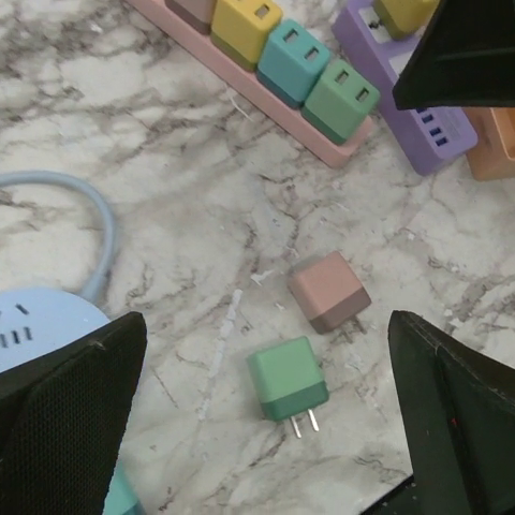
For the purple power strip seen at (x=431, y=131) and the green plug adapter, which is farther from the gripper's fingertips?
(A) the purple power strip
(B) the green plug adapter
(A)

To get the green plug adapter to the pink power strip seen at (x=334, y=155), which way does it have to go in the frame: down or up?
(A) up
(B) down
(A)

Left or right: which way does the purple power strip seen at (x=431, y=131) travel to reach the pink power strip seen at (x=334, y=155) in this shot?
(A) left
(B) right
(A)

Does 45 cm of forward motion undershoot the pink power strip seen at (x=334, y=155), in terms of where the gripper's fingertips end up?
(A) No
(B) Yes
(A)

